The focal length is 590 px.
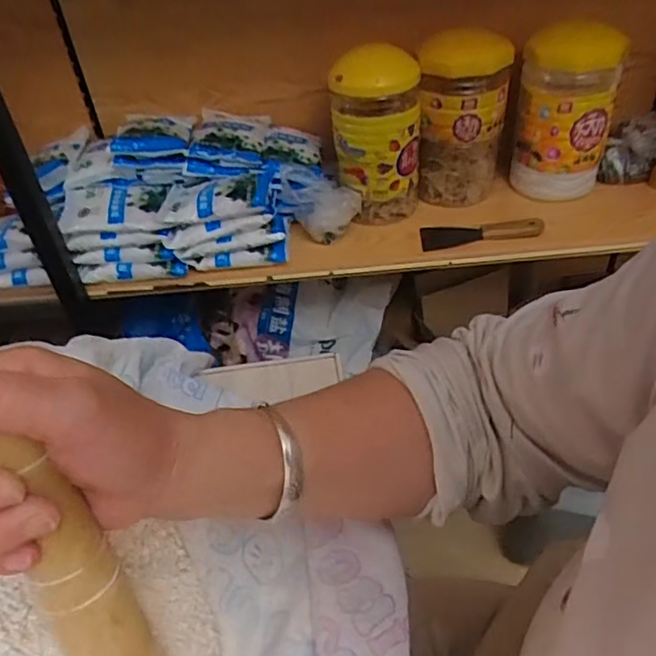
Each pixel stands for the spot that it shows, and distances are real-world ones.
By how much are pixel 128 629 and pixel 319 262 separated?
682mm

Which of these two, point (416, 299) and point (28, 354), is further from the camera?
point (416, 299)

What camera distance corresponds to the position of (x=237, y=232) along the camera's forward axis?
2.856 ft

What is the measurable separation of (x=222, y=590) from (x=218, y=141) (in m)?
0.717

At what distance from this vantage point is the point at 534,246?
2.945ft

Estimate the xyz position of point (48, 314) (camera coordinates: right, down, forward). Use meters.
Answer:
(-0.415, -0.020, 0.878)

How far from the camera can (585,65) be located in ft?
3.309

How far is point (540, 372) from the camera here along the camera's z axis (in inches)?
11.66

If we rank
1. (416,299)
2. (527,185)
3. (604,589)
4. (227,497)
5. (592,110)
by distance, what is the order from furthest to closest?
(416,299), (527,185), (592,110), (227,497), (604,589)

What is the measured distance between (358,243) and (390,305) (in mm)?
198

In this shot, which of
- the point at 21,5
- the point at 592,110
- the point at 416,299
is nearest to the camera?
the point at 21,5

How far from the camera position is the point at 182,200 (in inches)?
35.59

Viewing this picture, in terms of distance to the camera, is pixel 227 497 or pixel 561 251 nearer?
pixel 227 497

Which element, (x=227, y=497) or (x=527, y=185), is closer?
(x=227, y=497)

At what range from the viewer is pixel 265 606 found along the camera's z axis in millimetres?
335

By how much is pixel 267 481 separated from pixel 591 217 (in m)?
0.838

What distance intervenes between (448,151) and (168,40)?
592 millimetres

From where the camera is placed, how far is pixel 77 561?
0.790 ft

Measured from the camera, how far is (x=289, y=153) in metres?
0.973

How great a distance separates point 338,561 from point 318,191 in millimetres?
675

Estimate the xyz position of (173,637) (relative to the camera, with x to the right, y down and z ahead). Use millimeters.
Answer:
(-85, 171, 326)

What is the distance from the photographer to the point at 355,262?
0.894m

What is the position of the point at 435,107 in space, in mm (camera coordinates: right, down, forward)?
(162, -333, 892)
